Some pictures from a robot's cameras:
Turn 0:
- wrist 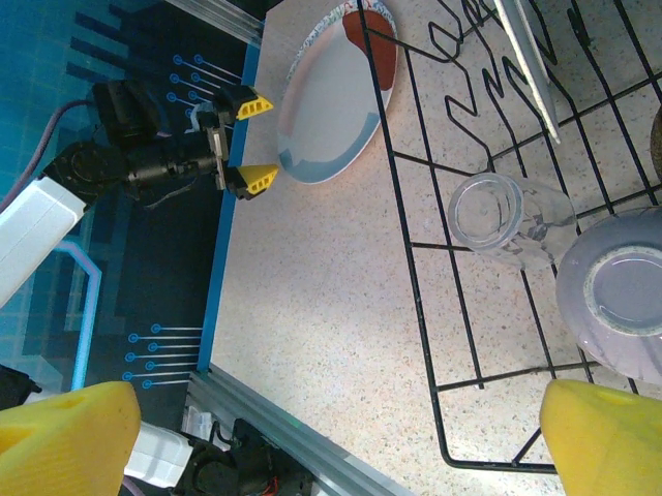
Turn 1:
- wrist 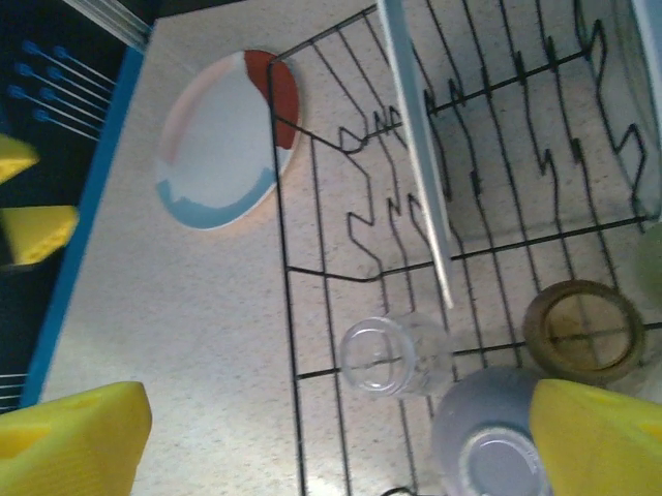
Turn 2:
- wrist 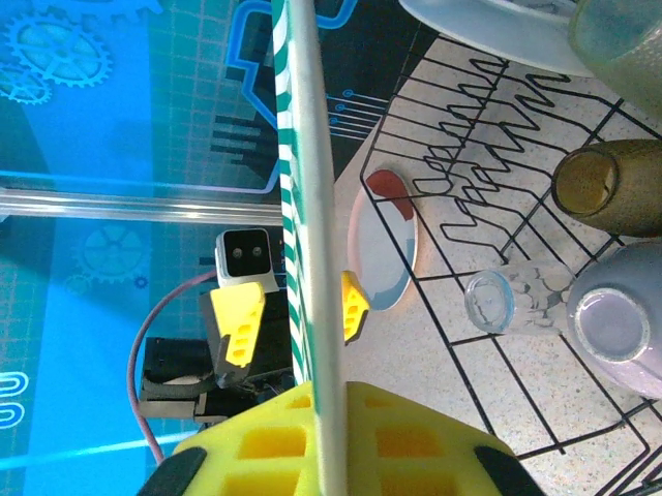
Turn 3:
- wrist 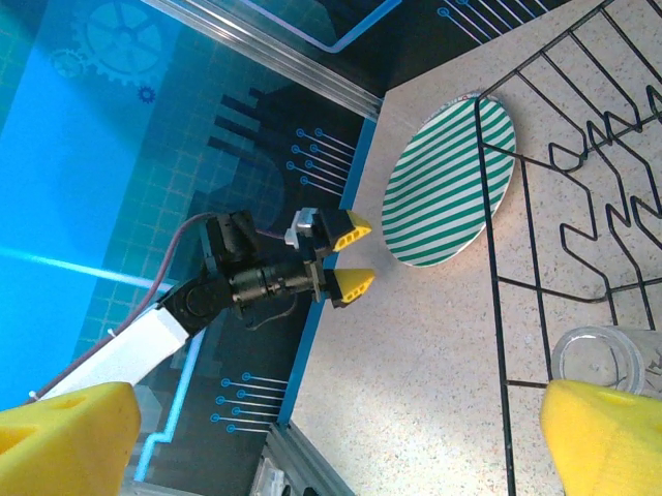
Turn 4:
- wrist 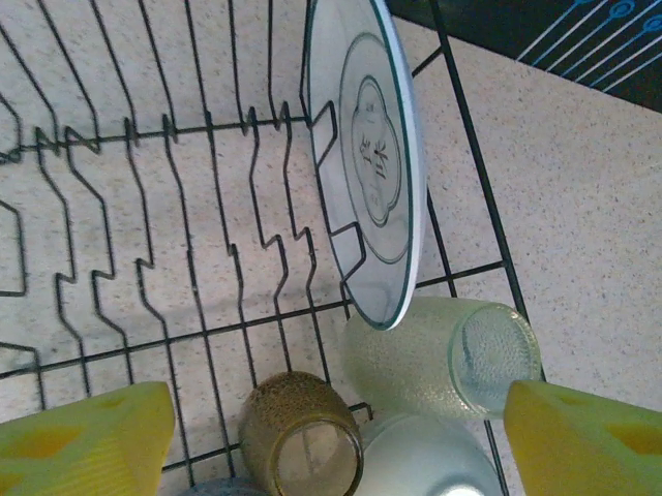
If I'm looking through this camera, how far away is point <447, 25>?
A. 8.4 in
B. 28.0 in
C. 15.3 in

C.

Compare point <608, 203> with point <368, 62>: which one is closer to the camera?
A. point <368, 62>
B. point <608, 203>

A.

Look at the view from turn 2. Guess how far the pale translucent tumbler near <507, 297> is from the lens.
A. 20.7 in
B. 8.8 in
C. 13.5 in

C.

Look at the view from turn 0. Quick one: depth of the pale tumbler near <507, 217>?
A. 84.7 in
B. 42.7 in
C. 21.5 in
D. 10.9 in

D.

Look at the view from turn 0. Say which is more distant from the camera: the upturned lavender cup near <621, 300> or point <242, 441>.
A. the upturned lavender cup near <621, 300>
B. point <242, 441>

B.

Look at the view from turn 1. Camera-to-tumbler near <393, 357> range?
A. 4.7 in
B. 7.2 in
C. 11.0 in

C.

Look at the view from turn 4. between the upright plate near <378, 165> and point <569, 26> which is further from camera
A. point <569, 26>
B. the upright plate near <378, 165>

A.

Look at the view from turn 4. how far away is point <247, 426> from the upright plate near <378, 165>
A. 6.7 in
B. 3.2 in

A.

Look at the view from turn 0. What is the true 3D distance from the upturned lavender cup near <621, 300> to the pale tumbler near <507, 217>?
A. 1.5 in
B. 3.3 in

B.

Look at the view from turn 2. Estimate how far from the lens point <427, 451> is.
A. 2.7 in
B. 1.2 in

A.

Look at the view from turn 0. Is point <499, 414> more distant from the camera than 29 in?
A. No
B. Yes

A.

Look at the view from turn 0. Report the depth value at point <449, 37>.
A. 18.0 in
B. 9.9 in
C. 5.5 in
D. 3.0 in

A.

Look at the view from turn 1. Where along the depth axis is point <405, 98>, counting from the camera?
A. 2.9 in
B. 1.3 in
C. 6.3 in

C.

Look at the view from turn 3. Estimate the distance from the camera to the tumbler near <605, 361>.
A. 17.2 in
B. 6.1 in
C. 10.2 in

C.

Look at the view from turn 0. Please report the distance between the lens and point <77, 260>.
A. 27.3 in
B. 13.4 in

A.

